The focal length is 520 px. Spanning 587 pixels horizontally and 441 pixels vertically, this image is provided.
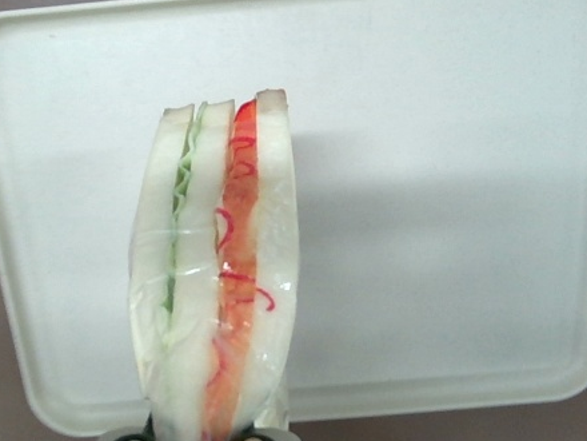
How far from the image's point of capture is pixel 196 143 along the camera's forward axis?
173 millimetres

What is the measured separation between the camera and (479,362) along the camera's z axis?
353 millimetres

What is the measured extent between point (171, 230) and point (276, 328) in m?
0.04

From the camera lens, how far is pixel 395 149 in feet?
1.04

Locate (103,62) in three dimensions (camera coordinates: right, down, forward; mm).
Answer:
(-109, -90, 290)

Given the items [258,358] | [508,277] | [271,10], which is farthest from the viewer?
[508,277]

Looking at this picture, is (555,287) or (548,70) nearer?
(548,70)

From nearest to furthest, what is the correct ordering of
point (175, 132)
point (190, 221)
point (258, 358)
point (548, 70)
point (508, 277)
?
1. point (258, 358)
2. point (190, 221)
3. point (175, 132)
4. point (548, 70)
5. point (508, 277)

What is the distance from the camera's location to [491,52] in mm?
309

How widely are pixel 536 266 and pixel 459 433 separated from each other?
12.8 centimetres

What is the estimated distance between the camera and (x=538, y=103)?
317 mm

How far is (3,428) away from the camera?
13.30 inches

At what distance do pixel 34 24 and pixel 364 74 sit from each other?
7.47 inches

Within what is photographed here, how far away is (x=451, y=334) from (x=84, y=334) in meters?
0.24

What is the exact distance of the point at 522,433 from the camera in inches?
14.54

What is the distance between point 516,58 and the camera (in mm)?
310

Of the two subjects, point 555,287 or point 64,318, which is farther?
point 555,287

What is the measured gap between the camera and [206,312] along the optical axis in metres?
0.13

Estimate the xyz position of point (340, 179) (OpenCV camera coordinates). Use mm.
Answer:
(28, -24, 317)

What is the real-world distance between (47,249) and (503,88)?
0.29 m

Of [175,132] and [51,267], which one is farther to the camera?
[51,267]

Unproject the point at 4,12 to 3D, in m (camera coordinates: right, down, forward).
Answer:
(-0.161, -0.116, 0.279)

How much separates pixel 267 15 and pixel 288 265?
198 millimetres
